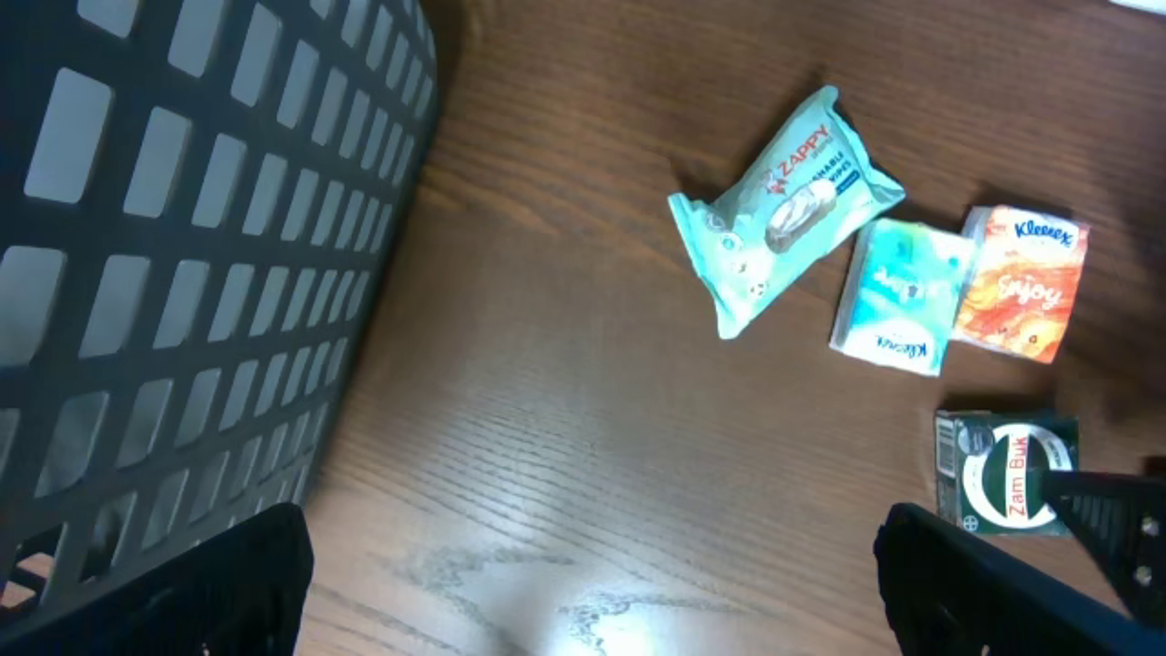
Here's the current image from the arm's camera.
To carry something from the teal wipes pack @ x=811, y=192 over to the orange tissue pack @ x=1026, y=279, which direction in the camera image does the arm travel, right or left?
right

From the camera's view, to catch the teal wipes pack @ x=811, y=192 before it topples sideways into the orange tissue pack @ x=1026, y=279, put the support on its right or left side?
right

